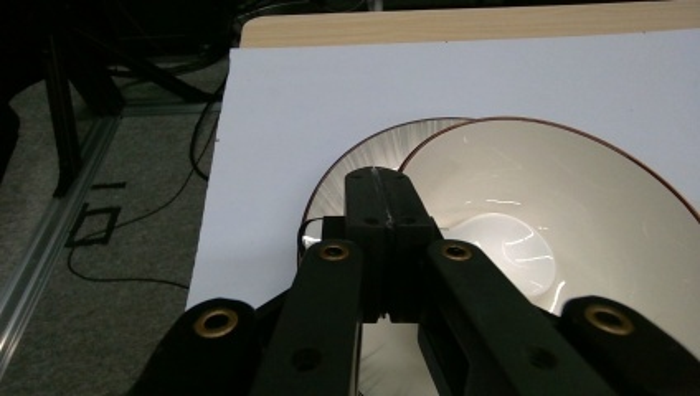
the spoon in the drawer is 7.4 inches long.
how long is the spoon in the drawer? 7.4 inches
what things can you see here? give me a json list ["white bowl with a dark rim", "round striped dish", "black gripper", "white sheet", "wooden table edge", "black cables", "grey carpet", "metal rail"]
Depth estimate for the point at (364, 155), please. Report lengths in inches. 8.3
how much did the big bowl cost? i can't tell the price of the bowl from a photo.
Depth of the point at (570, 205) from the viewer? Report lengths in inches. 6.4
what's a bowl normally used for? it's normally used for holding or serving food like soup, rice or salad.
